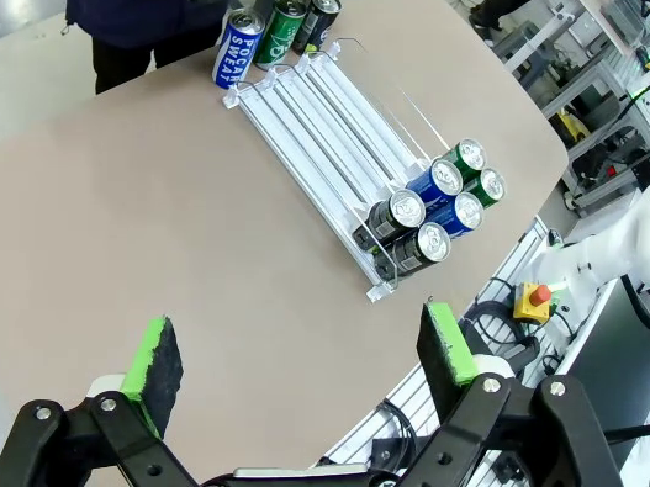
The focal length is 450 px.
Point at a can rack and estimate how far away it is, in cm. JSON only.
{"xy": [337, 142], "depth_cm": 70.3}
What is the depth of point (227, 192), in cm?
62.0
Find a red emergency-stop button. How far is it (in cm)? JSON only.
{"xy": [540, 295], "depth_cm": 78.2}
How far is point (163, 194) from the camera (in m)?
0.591
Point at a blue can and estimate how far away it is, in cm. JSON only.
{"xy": [244, 24], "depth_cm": 59.2}
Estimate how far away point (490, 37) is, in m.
2.462
